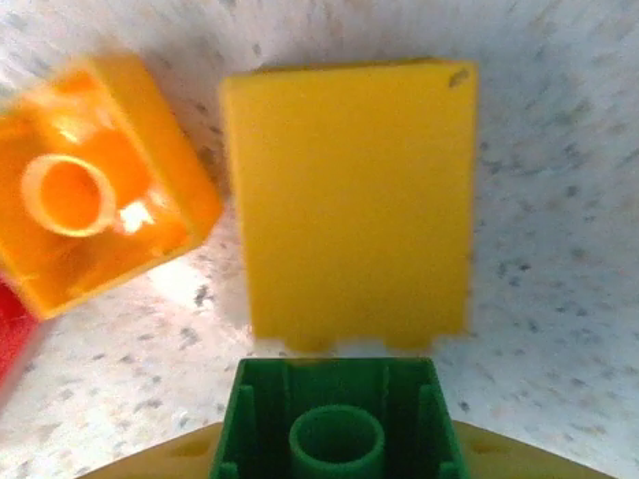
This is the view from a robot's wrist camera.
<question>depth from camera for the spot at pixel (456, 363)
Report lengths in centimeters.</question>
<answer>The depth of the spot at pixel (456, 363) is 11.4 cm.</answer>
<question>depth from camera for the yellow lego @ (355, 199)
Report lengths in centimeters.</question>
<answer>The depth of the yellow lego @ (355, 199) is 7.1 cm.</answer>
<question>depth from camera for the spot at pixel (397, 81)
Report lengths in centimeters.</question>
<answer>The depth of the spot at pixel (397, 81) is 6.6 cm.</answer>
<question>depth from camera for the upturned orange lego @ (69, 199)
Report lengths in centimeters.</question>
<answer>The depth of the upturned orange lego @ (69, 199) is 8.6 cm.</answer>
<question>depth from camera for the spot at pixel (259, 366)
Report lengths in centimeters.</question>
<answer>The depth of the spot at pixel (259, 366) is 8.5 cm.</answer>
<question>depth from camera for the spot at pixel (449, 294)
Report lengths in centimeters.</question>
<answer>The depth of the spot at pixel (449, 294) is 7.6 cm.</answer>
